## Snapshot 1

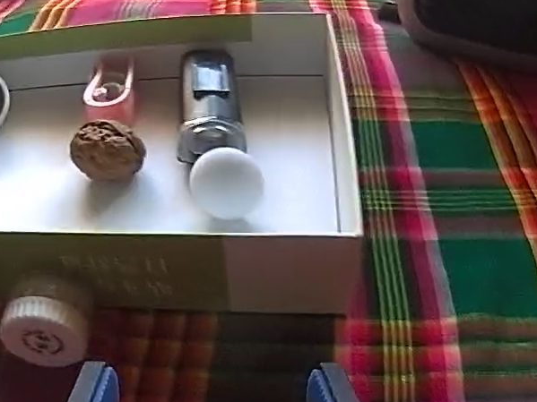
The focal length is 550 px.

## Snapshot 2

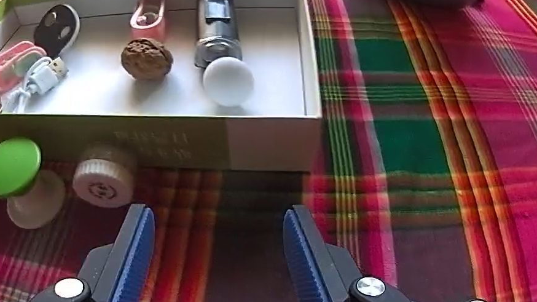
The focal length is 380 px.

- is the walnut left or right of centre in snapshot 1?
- Left.
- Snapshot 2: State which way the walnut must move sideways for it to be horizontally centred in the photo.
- Right.
